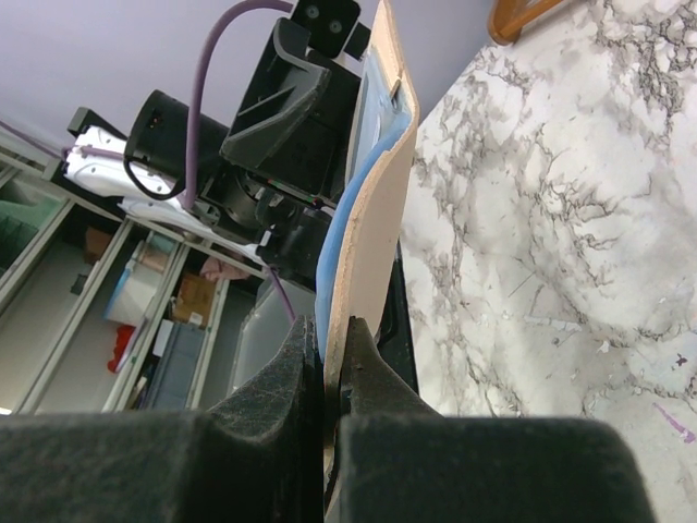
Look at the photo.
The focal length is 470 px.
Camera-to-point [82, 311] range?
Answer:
215.0 cm
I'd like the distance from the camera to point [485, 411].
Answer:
35.7 cm
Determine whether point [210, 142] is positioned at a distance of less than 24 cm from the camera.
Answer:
Nope
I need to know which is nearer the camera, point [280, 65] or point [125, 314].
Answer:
Point [280, 65]
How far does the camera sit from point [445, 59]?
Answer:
69.6 cm
